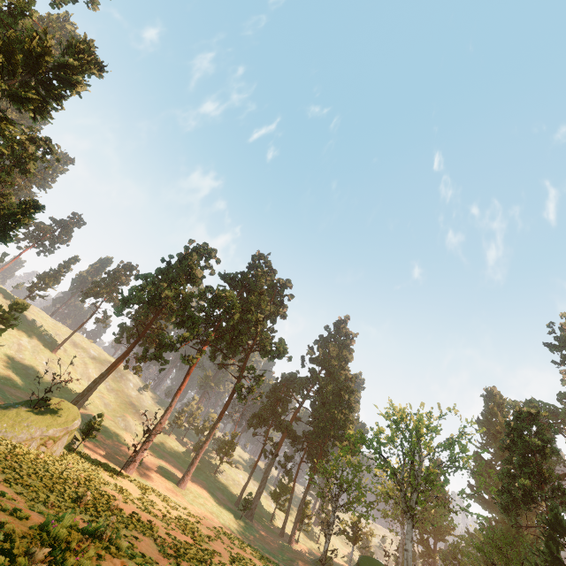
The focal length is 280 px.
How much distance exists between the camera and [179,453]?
186ft

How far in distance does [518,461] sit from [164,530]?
1478 inches

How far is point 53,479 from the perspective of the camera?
16875 millimetres

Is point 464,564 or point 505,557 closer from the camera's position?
point 505,557

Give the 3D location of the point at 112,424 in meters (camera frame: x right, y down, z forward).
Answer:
(-28.89, 24.09, 48.03)

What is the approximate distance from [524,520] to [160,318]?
72.4 metres

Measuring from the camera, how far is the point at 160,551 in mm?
15656

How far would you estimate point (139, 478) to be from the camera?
3244cm

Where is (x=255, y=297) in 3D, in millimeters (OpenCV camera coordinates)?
(-4531, 2373, 46031)

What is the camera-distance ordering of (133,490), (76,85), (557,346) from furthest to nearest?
(557,346) → (76,85) → (133,490)

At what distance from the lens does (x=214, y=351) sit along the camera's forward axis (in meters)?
45.7

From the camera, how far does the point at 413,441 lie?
114 feet

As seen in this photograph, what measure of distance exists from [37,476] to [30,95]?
3285cm

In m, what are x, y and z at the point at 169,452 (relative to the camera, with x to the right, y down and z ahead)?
(-21.65, 32.26, 53.91)

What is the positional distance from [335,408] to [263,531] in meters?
22.1

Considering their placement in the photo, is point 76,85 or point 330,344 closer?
point 76,85

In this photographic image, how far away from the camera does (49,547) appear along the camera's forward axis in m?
6.74

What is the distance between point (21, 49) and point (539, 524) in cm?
7347

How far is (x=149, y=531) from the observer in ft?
58.0

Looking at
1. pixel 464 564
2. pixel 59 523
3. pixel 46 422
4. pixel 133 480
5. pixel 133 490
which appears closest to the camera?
pixel 59 523

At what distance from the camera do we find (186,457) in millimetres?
55781

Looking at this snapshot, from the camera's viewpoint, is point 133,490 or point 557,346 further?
point 557,346

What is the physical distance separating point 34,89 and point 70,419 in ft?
110
